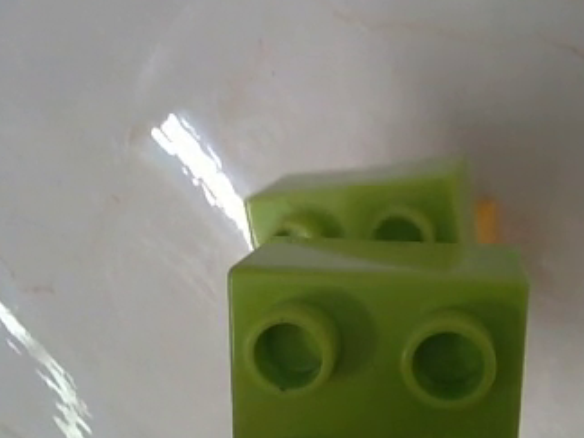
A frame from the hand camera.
Okay, the point at (543, 58) versus the lime-green brick at pixel (381, 383): which one's closer to the camera?
a: the lime-green brick at pixel (381, 383)
b: the point at (543, 58)
a
Roughly how far is the point at (417, 336) from the lime-green brick at pixel (381, 383) in the actual scene?
0.3 in
In terms of distance to the camera, which is greater: the point at (249, 8) or the point at (417, 336)?
a: the point at (417, 336)
b: the point at (249, 8)
b
